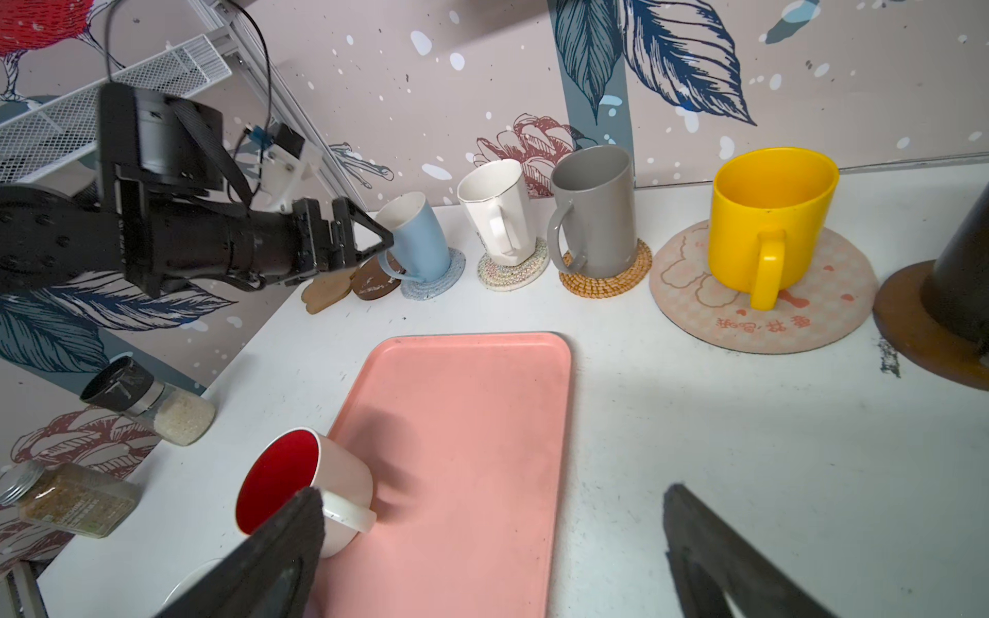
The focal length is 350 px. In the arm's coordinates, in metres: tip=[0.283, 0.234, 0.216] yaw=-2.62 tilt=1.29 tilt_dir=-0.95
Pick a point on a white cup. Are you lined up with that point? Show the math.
White cup: at (304, 460)
Going straight down, the gripper lands at: (591, 612)
Error right in the picture: about -0.240 m
Error up in the picture: about 0.110 m
Picture right, in the arm's axes = (cos(yaw), sin(yaw)) = (cos(-2.62), sin(-2.62)) = (-0.867, -0.498)
Picture up, in the arm's axes = (-sin(yaw), cos(yaw)) = (0.498, -0.867)
Move = error right * picture right + error up * picture up = -0.240 * (-0.867, -0.498) + 0.110 * (0.498, -0.867) = (0.263, 0.024) m
Goal = tip + move = (0.283, 0.234) + (0.263, 0.024) = (0.546, 0.258) m
Length of the move = sqrt(0.263^2 + 0.024^2) = 0.264 m
Lined up (within 0.02 m)? 0.264 >= 0.02, so no
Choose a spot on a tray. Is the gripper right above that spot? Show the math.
Tray: at (451, 419)
Going straight down, the gripper lands at: (591, 612)
Error right in the picture: about -0.113 m
Error up in the picture: about 0.151 m
Picture right, in the arm's axes = (cos(yaw), sin(yaw)) = (cos(-2.62), sin(-2.62)) = (-0.867, -0.498)
Picture up, in the arm's axes = (-sin(yaw), cos(yaw)) = (0.498, -0.867)
Move = error right * picture right + error up * picture up = -0.113 * (-0.867, -0.498) + 0.151 * (0.498, -0.867) = (0.173, -0.075) m
Goal = tip + move = (0.283, 0.234) + (0.173, -0.075) = (0.456, 0.159) m
Length of the move = sqrt(0.173^2 + (-0.075)^2) = 0.189 m
Lined up (within 0.02 m)? 0.189 >= 0.02, so no
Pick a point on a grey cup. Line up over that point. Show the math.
Grey cup: at (592, 174)
Going straight down, the gripper lands at: (591, 612)
Error right in the picture: about 0.086 m
Error up in the picture: about 0.335 m
Picture right, in the arm's axes = (cos(yaw), sin(yaw)) = (cos(-2.62), sin(-2.62)) = (-0.867, -0.498)
Picture up, in the arm's axes = (-sin(yaw), cos(yaw)) = (0.498, -0.867)
Move = error right * picture right + error up * picture up = 0.086 * (-0.867, -0.498) + 0.335 * (0.498, -0.867) = (0.092, -0.333) m
Goal = tip + move = (0.283, 0.234) + (0.092, -0.333) = (0.375, -0.099) m
Length of the move = sqrt(0.092^2 + (-0.333)^2) = 0.345 m
Lined up before moving (within 0.02 m)? 0.345 >= 0.02, so no
